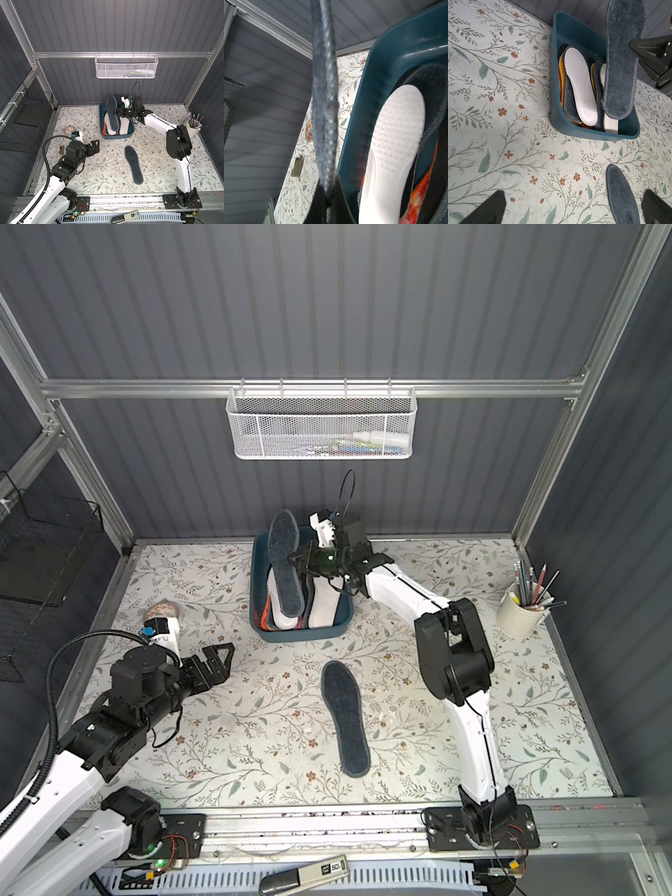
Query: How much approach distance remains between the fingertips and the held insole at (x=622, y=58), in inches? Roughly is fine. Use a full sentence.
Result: Looking down the gripper's axis, the fingertips are behind the held insole at (x=622, y=58) by 8 inches.
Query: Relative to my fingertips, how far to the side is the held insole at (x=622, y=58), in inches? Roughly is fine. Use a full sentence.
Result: Centering the tool tip on the held insole at (x=622, y=58) calls for a sideways translation of 4 inches to the right.
